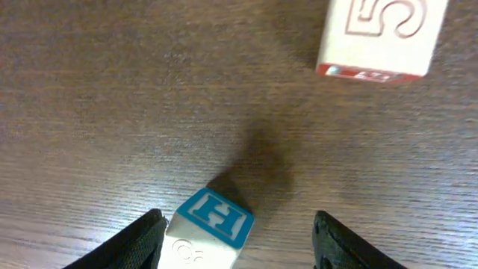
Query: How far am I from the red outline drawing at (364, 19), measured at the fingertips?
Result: 8.2 centimeters
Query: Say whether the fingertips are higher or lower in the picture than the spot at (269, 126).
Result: lower
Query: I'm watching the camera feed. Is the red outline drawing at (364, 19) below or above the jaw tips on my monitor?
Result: above
